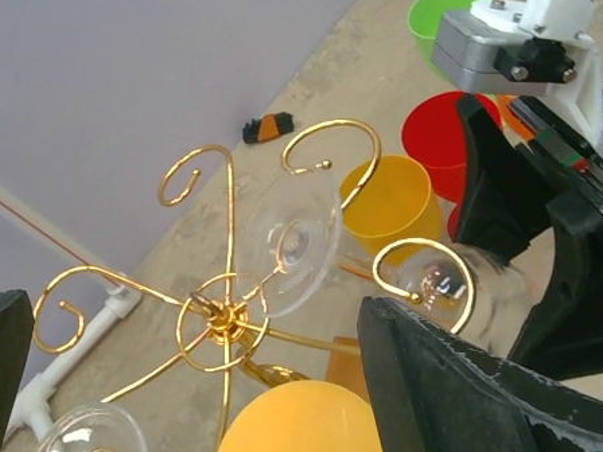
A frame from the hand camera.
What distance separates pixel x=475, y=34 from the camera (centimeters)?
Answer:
23.0 centimetres.
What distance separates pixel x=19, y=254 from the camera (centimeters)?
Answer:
66.9 centimetres.
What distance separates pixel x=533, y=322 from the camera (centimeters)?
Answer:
28.1 centimetres.
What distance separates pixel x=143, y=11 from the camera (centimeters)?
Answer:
67.1 centimetres.
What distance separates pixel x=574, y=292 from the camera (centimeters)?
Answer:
25.3 centimetres.
